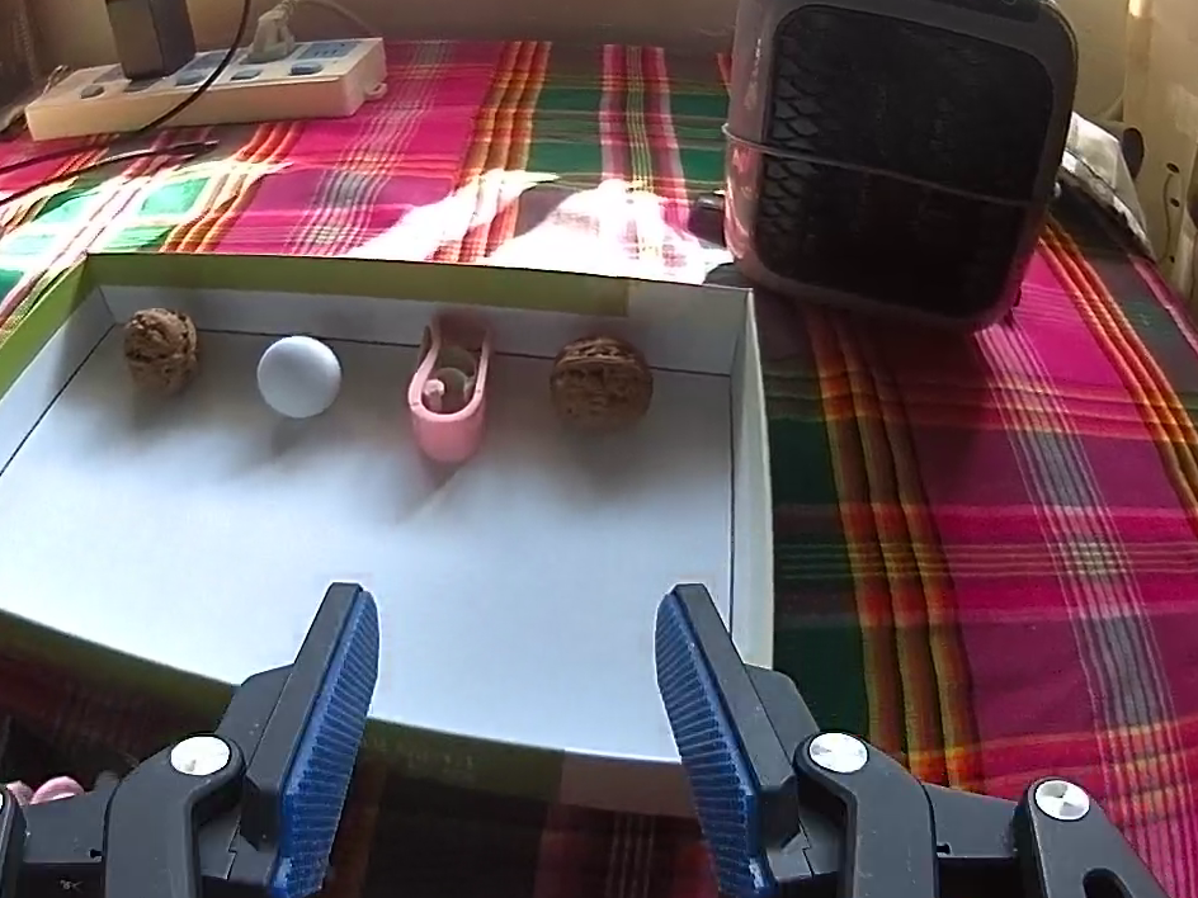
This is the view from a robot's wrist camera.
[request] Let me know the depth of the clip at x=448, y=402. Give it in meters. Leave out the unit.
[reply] 0.229
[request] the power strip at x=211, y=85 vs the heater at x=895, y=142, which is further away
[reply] power strip
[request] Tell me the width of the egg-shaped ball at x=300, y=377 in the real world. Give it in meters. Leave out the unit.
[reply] 0.027
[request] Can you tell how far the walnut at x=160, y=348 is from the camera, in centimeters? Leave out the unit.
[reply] 23.6
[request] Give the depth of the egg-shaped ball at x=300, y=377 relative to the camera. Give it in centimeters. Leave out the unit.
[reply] 23.0
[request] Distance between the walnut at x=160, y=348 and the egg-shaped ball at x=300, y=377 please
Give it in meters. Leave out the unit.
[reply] 0.052
